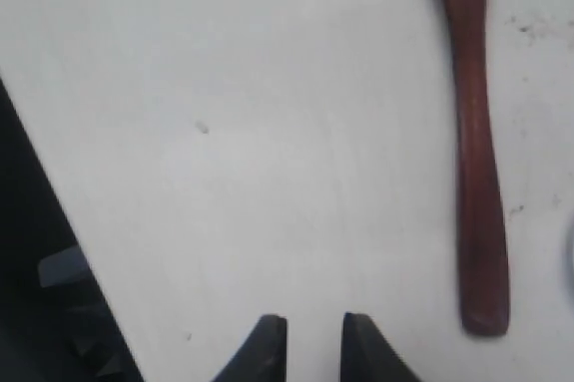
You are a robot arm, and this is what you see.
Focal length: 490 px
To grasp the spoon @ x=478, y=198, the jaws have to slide right.
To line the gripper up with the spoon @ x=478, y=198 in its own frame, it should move 5 centimeters right and 3 centimeters up.
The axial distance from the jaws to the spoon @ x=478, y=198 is 3 centimeters.
